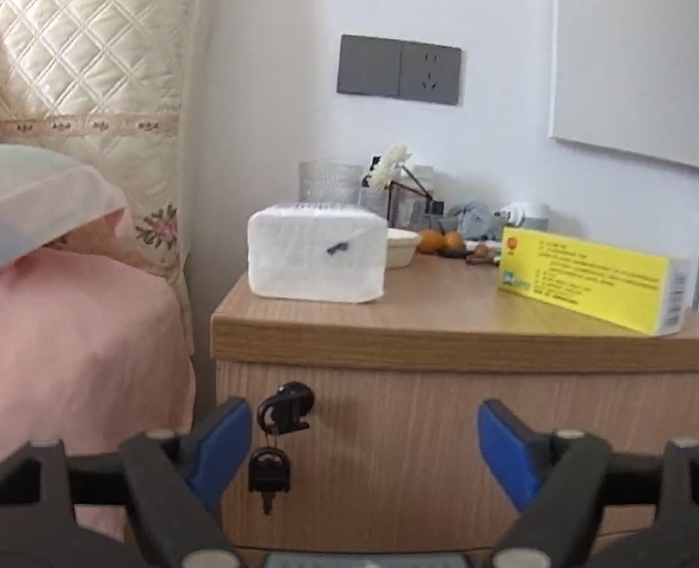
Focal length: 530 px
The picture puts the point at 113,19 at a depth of 53.4 cm.
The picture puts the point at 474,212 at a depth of 66.7 cm.
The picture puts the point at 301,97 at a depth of 69.4 cm.
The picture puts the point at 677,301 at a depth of 30.6 cm.
